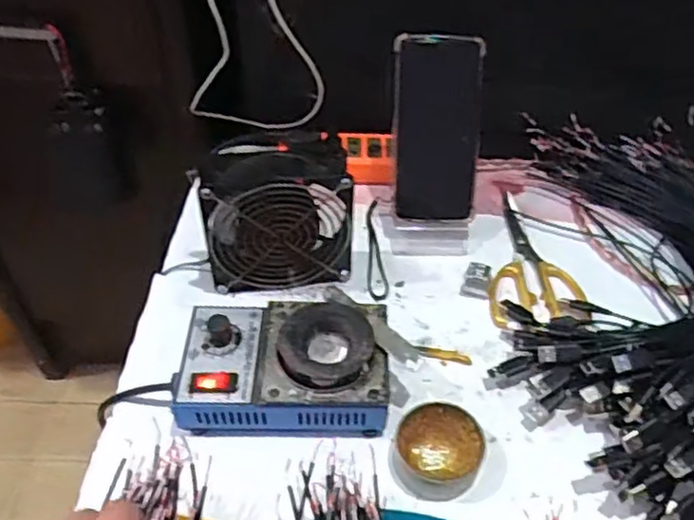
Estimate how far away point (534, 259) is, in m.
0.626
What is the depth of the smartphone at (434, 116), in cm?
60.4
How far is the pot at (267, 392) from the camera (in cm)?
49.2
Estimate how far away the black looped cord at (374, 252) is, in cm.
62.5
